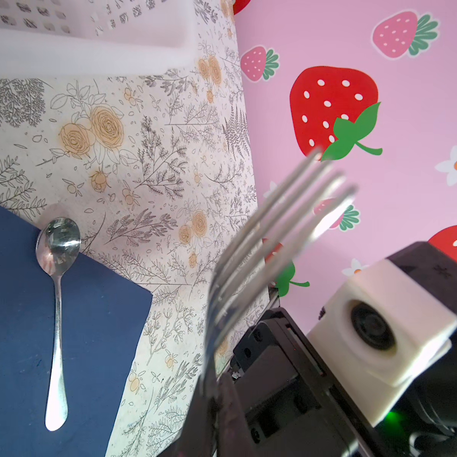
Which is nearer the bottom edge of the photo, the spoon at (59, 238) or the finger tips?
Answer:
the finger tips
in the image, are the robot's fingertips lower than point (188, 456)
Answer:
no
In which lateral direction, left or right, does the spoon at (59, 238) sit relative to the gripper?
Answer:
left
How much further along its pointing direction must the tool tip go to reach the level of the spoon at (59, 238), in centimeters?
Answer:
12.5
